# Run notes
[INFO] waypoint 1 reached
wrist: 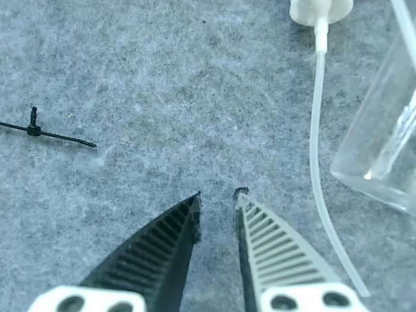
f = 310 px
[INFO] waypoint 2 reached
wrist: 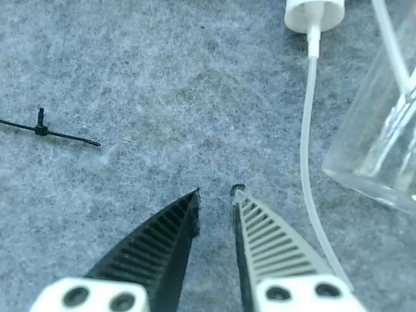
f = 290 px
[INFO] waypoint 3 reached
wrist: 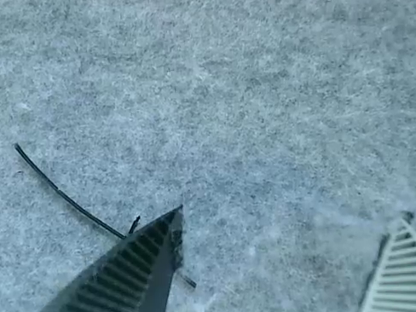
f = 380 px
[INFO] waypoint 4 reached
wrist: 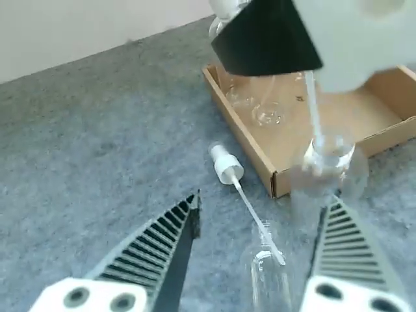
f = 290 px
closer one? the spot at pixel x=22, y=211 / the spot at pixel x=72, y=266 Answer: the spot at pixel x=72, y=266
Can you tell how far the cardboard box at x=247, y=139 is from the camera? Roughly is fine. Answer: 0.24 metres
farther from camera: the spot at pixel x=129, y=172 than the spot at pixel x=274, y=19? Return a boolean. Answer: true
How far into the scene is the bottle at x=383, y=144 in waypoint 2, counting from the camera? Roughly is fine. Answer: 0.12 metres
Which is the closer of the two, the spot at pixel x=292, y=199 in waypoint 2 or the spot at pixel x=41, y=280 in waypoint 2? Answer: the spot at pixel x=292, y=199 in waypoint 2
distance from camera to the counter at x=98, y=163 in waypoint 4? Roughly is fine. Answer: 0.32 metres
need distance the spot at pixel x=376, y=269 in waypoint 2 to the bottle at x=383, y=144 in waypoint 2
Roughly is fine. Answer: 0.05 metres
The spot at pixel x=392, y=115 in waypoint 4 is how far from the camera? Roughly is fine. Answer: 0.28 metres
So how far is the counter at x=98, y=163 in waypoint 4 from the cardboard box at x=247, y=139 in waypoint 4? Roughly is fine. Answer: 0.17 metres
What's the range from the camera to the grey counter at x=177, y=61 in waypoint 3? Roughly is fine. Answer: 0.18 metres
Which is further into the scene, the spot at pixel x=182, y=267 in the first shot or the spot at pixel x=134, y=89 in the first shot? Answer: the spot at pixel x=134, y=89 in the first shot
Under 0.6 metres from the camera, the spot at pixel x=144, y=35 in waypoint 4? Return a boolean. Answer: true
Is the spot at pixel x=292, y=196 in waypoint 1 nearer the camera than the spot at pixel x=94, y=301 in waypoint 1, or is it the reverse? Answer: the spot at pixel x=94, y=301 in waypoint 1
